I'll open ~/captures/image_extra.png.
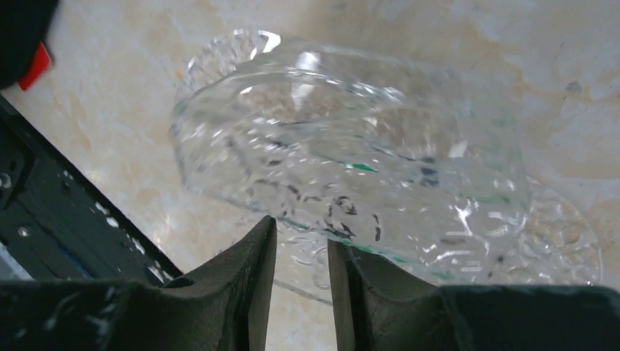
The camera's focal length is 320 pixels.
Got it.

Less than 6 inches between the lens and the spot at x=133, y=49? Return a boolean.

False

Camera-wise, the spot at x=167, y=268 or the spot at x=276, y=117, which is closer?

spot at x=276, y=117

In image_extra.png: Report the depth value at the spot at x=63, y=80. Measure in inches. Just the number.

10.5

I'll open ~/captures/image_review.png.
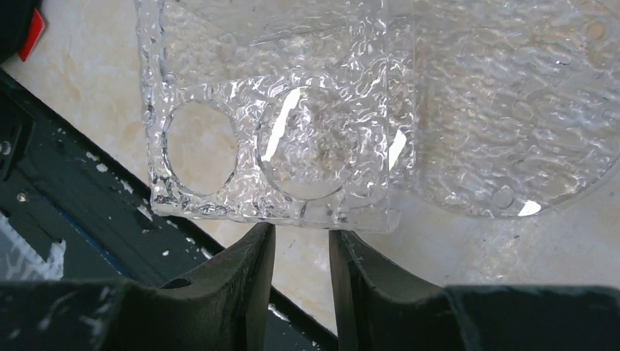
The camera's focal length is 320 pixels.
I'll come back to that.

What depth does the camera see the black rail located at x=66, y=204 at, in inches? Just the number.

10.8

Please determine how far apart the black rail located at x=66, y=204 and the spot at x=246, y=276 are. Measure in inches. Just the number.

10.9

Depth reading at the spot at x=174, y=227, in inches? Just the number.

9.3

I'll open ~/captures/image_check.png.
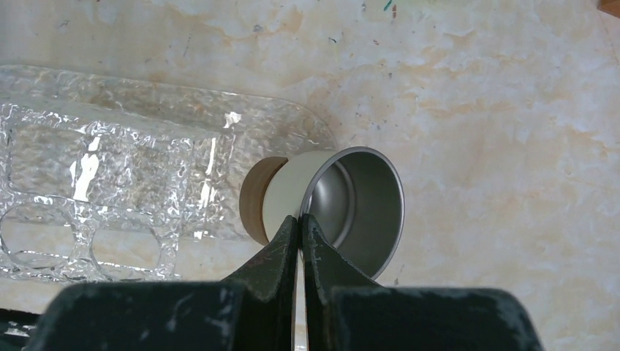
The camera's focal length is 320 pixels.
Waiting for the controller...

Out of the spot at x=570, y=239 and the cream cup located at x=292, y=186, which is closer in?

cream cup located at x=292, y=186

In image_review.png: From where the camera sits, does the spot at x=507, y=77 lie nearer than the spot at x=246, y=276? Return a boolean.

False

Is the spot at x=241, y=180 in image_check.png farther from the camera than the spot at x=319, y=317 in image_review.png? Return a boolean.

True

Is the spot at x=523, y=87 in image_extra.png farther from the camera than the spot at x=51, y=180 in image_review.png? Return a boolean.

False

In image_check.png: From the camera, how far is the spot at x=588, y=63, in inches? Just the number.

10.8

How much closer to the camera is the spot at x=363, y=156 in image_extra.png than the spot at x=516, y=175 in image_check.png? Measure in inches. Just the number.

3.2

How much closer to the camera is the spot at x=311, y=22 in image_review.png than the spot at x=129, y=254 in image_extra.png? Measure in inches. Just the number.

3.1

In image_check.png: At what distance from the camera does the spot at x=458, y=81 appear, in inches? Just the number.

10.4

